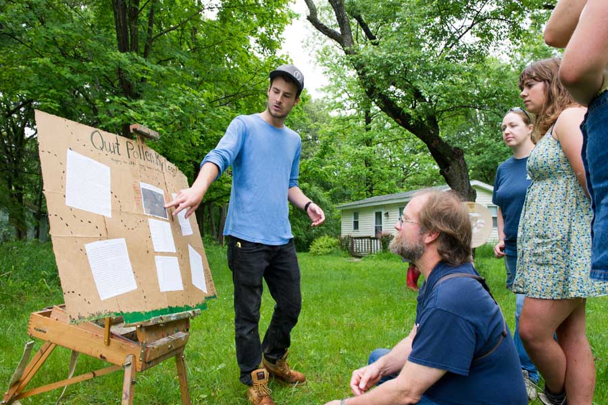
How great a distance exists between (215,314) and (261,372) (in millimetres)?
3080

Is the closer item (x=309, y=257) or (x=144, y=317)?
(x=144, y=317)

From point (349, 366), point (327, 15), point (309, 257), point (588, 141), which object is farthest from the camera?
point (327, 15)

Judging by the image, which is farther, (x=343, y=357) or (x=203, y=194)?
(x=343, y=357)

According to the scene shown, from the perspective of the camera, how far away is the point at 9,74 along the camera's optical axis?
9117mm

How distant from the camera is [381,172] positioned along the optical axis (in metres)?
25.5

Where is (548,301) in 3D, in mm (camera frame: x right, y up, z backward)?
(1252, -506, -2074)

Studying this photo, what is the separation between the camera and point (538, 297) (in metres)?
2.10

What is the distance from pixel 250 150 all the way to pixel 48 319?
152cm

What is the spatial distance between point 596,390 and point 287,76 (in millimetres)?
3074

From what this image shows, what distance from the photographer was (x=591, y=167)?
3.54 ft

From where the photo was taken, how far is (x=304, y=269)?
11.9 m

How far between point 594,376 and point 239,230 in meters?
2.18

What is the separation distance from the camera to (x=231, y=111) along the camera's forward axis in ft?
33.9

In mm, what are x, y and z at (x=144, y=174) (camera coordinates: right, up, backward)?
(-936, 167, -2381)

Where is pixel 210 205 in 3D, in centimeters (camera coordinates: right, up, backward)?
(-570, -16, -2464)

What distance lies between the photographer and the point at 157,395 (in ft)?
9.62

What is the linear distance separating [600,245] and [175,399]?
2.81 meters

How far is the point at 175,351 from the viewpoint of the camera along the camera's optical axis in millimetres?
2318

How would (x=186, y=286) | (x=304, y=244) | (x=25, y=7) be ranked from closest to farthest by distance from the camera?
(x=186, y=286), (x=25, y=7), (x=304, y=244)

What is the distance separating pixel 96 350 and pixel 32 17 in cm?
831

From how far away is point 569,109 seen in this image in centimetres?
202
